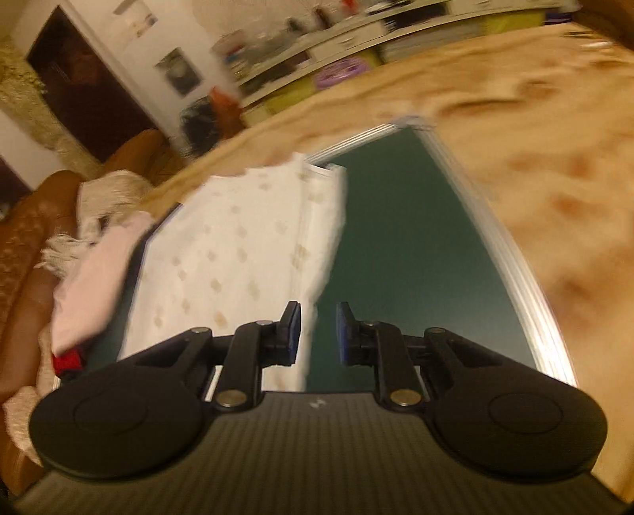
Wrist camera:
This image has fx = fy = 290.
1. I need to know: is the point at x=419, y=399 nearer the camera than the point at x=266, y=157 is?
yes
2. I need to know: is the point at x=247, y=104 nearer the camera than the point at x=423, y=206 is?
no
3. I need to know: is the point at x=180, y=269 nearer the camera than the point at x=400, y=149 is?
no
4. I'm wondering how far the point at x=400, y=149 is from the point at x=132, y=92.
around 95.6 inches
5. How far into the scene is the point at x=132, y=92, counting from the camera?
around 68.6 inches
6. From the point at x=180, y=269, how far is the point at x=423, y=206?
around 12.7 inches
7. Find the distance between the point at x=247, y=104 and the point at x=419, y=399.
around 78.8 inches
